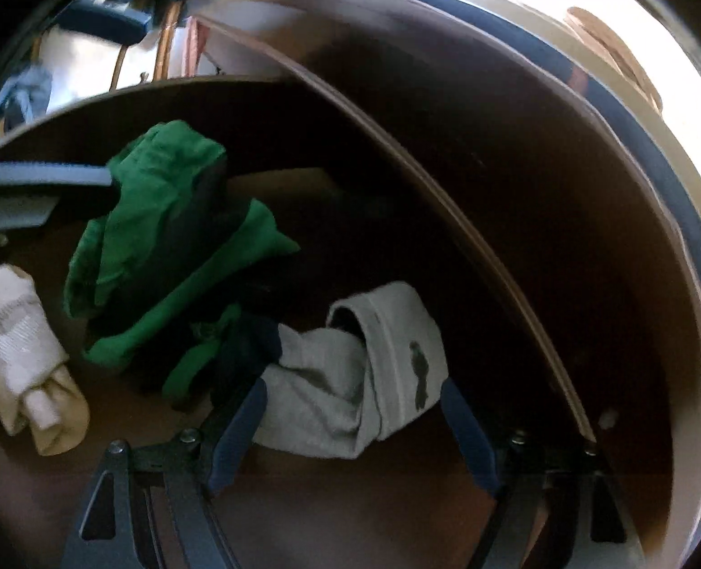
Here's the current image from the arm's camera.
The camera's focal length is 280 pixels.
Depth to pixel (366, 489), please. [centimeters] 10.6 cm
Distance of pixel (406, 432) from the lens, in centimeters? 13.2 cm
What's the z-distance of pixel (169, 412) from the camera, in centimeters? 9.2 cm
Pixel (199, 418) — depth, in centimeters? 9.5 cm
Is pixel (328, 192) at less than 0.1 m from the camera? no
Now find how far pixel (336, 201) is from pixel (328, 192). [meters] 0.009 m
